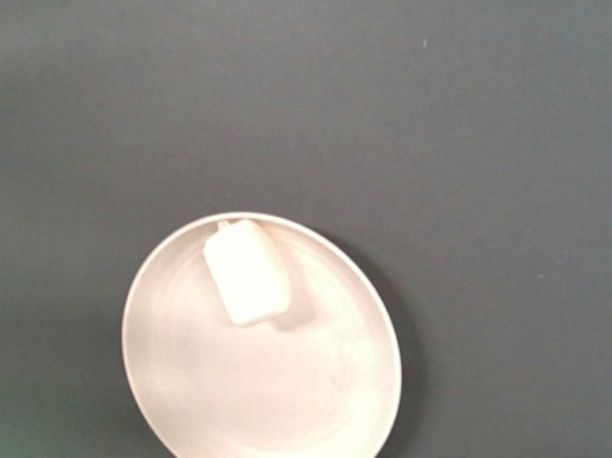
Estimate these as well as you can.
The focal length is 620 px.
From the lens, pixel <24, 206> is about 46.8 cm away.
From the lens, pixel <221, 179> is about 41.9 cm away.
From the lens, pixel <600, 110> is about 34.8 cm away.
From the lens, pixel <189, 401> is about 44.0 cm away.
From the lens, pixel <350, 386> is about 40.0 cm away.
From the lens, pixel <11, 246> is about 47.7 cm away.
